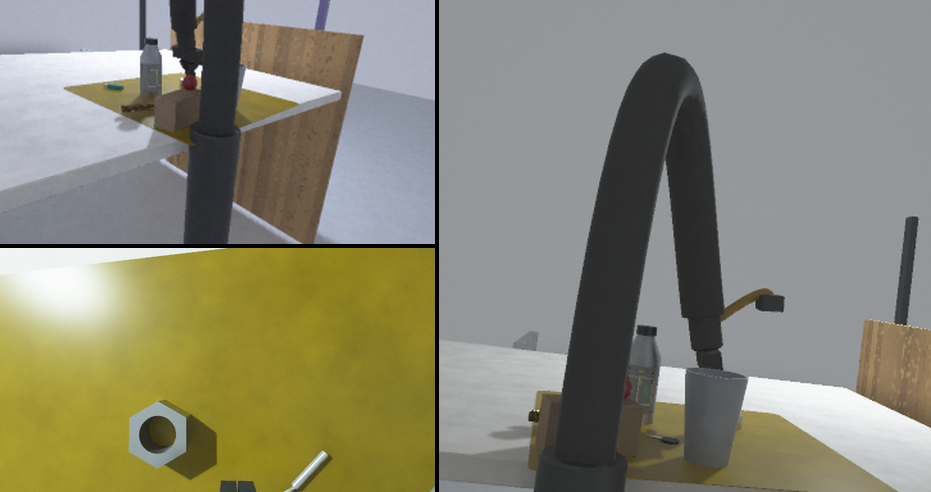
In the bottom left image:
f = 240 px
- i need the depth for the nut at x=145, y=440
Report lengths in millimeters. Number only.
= 167
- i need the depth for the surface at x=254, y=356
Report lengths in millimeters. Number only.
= 181
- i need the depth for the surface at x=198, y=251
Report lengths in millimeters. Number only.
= 189
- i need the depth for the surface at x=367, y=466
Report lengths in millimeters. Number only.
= 172
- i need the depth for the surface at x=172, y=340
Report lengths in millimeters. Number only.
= 184
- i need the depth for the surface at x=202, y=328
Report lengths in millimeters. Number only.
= 184
